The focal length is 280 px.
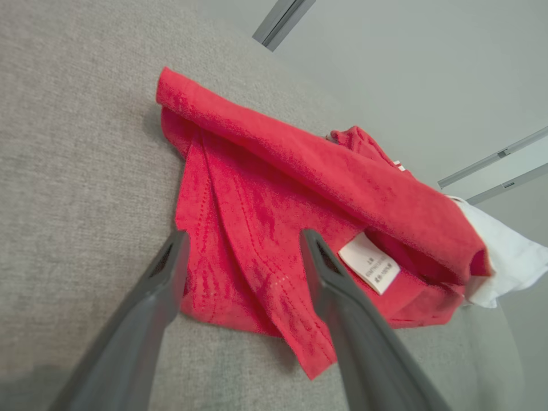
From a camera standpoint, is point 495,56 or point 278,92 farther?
point 495,56

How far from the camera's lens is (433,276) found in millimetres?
175

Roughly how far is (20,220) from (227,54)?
0.703 ft

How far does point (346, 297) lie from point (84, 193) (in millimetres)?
105

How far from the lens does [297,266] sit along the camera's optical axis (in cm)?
14.3

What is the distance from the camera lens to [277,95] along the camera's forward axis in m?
0.270

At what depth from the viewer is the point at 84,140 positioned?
0.382 ft

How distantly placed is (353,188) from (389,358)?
10.3 cm

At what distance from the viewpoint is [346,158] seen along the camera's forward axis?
158 millimetres

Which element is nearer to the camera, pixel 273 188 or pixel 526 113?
pixel 273 188

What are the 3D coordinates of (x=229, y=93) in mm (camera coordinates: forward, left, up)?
(213, 34, 85)

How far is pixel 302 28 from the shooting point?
635 mm

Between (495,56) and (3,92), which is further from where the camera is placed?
(495,56)

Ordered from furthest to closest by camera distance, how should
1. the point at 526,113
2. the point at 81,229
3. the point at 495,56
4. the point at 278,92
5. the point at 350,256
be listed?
the point at 526,113
the point at 495,56
the point at 278,92
the point at 350,256
the point at 81,229

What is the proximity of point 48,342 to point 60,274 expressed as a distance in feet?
0.073

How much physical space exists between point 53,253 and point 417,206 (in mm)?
172

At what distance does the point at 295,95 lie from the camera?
304 mm

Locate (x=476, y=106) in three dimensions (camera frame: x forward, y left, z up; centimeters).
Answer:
(92.3, -63.8, 31.3)

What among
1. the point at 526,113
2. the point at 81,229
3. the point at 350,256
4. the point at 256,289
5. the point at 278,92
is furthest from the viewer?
the point at 526,113

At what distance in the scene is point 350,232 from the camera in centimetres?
16.4

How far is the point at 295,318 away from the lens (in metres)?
0.127

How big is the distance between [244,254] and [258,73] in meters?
0.201

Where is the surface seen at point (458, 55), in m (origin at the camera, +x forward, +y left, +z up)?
(0.756, -0.476, 0.388)
